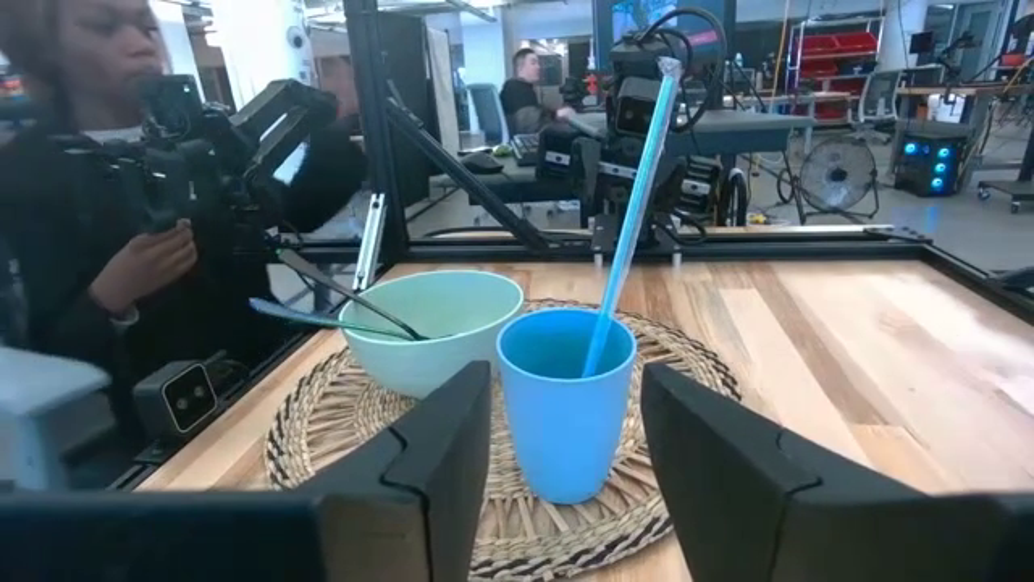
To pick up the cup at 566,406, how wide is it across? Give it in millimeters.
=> 66
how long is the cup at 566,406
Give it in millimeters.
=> 118
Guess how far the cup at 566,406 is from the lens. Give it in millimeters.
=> 273
